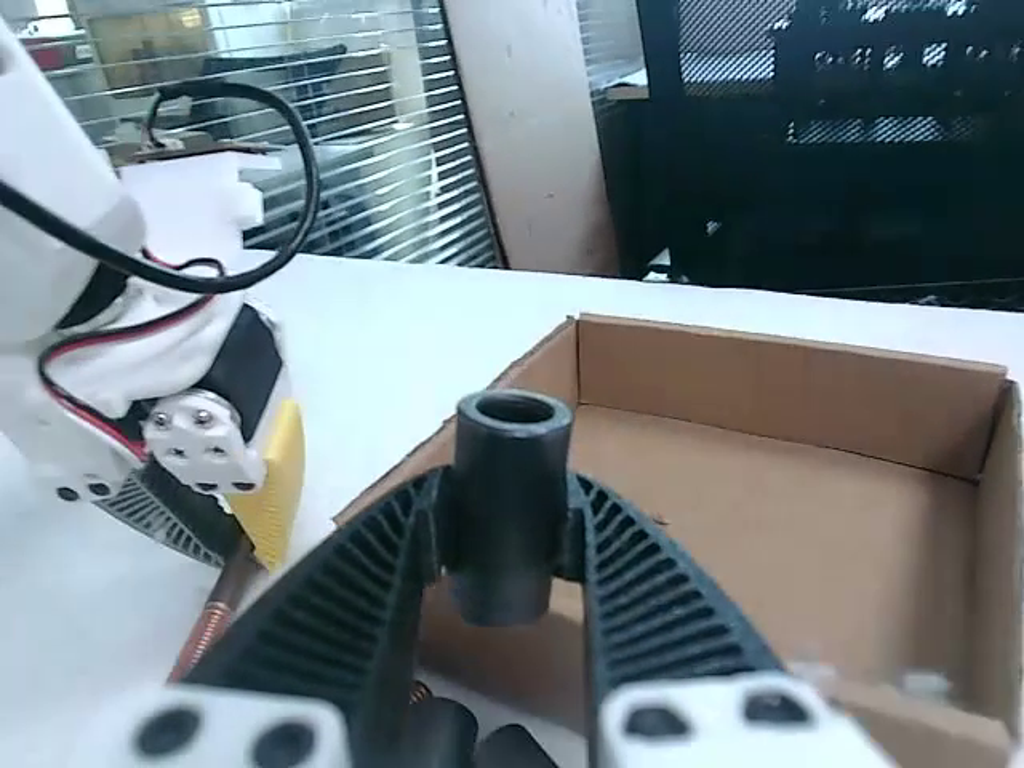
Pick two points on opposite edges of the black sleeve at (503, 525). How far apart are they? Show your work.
True size ≈ 3.9 cm
Endpoints: (497, 625), (513, 389)
Apparent size = √((513 − 497)² + (625 − 389)²) = 237 px
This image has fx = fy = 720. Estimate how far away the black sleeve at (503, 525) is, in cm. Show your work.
Depth = focal length × true size ÷ apparent size = 720 × 3.9 ÷ 237 = 11.8 cm
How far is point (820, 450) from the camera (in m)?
0.281
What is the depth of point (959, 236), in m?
0.608
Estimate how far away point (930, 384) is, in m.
0.249
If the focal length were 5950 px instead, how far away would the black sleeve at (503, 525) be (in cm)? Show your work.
Depth = focal length × true size ÷ apparent size = 5950 × 3.9 ÷ 237 = 97.9 cm
